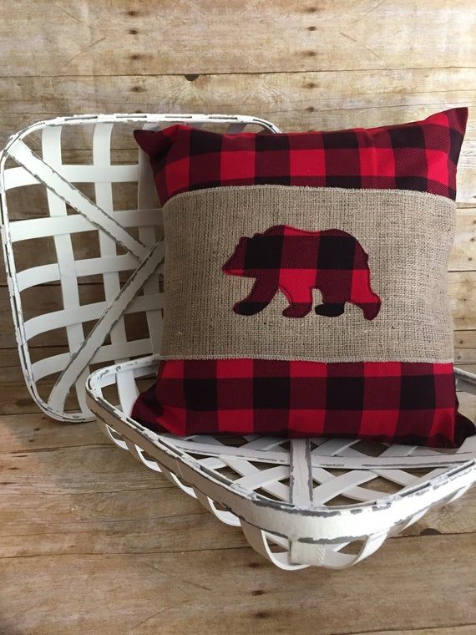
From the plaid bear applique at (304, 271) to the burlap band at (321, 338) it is 9.5cm.
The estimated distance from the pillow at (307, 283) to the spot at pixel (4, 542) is 53.7cm.
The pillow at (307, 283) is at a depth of 111.8cm.
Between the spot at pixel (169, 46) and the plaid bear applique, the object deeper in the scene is the spot at pixel (169, 46).
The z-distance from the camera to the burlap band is 111.3cm.
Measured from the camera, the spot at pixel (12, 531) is 111.0cm away.
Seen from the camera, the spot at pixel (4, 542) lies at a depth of 109.2cm.
